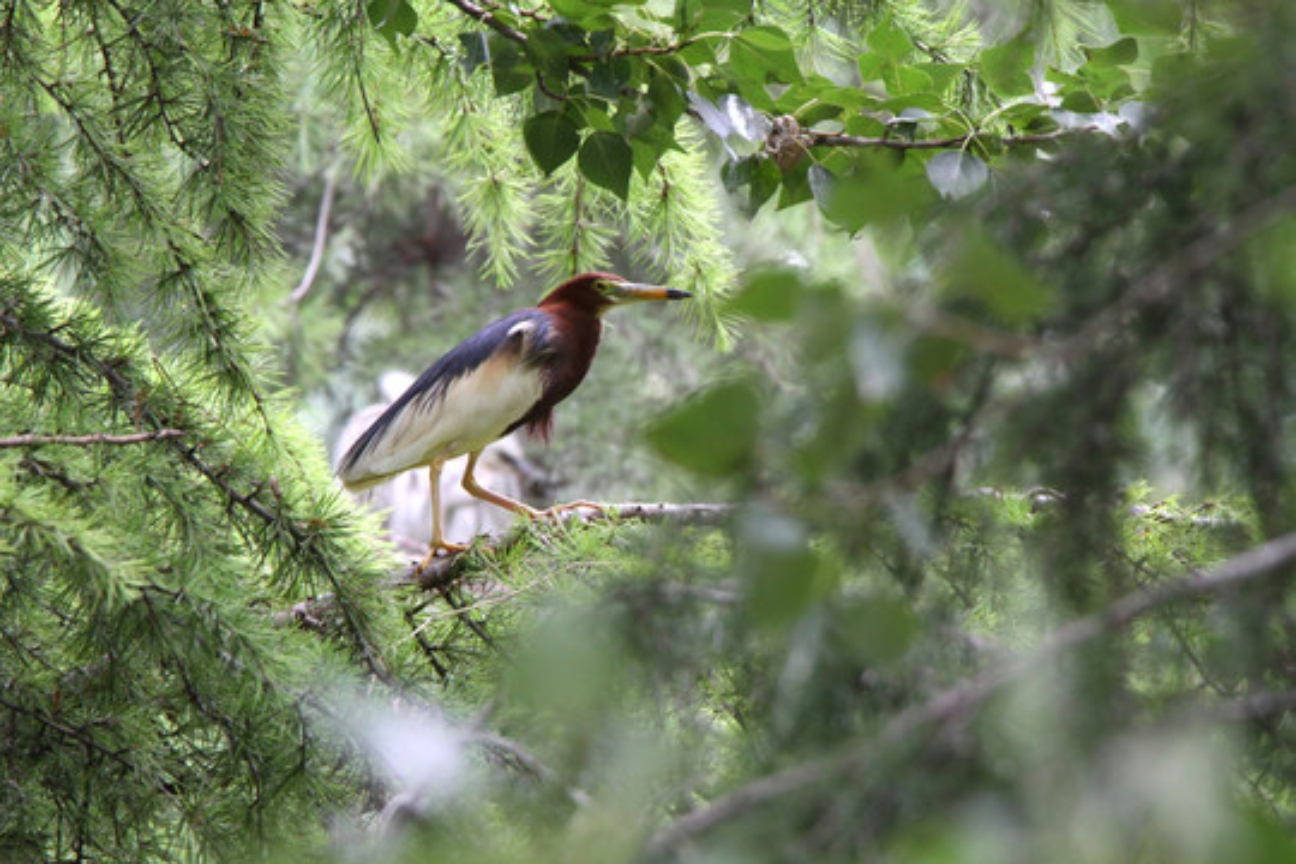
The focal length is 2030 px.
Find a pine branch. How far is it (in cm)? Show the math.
Position in the image: (586, 514)
Endpoints: (397, 579), (730, 505)
Size in pixels = sqrt((730 - 397)**2 + (579 - 505)**2) = 341 px
Real size ~ 26.6 cm
Distance = focal length * real size / size in pixels = 2030 * 26.6 / 341 = 158.4 cm
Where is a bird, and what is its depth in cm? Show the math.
Position in the image: (493, 394)
Endpoints: (351, 490), (632, 282)
Size in pixels = sqrt((632 - 351)**2 + (490 - 282)**2) = 350 px
Real size ~ 31.3 cm
Distance = focal length * real size / size in pixels = 2030 * 31.3 / 350 = 181.5 cm
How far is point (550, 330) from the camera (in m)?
1.797
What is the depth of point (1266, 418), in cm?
94.7
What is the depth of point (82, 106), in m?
1.378
